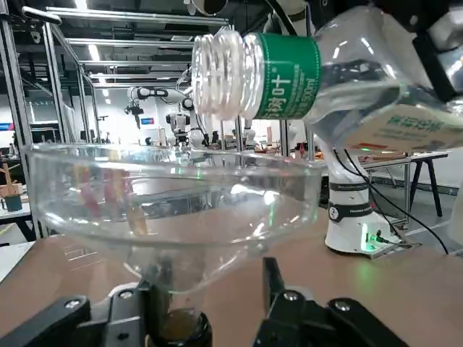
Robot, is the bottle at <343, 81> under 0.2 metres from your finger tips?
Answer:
yes
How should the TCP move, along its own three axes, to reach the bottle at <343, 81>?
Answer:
right by 0.088 metres, up by 0.114 metres, forward by 0.065 metres
